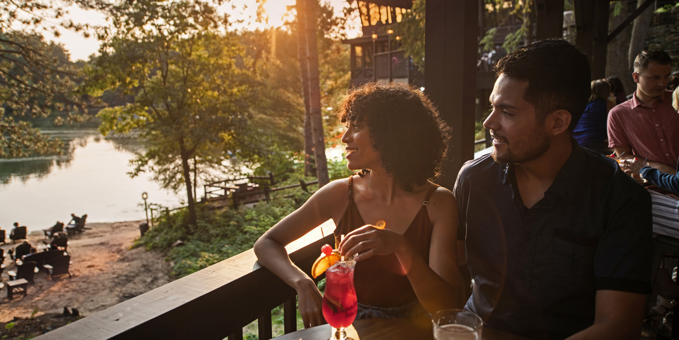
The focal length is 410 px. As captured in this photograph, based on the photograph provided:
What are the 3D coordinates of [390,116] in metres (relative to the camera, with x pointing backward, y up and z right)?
(-1.79, 0.23, 0.22)

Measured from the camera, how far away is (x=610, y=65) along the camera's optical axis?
436 inches

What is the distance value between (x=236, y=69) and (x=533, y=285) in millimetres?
15829

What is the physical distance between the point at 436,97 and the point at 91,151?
5481cm

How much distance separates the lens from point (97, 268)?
16094mm

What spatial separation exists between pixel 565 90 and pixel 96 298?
1476cm

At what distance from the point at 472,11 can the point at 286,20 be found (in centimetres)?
1170

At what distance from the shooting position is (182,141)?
51.6 ft

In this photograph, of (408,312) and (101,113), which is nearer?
(408,312)

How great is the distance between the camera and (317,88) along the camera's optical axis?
11477 mm

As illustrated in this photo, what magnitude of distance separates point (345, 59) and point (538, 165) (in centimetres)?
2757

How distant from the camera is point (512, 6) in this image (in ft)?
42.3

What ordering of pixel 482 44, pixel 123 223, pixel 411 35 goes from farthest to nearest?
pixel 123 223
pixel 482 44
pixel 411 35

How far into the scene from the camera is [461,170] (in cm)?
168

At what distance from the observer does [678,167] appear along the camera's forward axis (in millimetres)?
2244

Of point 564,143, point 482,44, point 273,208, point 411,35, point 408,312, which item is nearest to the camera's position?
point 564,143

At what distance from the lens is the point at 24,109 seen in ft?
41.8

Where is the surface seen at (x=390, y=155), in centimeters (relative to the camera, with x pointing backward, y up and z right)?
(-177, 6, 22)

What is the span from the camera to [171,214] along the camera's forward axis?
58.7 feet

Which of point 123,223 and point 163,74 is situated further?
point 123,223

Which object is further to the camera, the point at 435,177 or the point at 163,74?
the point at 163,74

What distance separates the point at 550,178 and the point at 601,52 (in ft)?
21.8

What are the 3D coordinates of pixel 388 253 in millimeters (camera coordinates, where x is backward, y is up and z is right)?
(-1352, -273, 161)
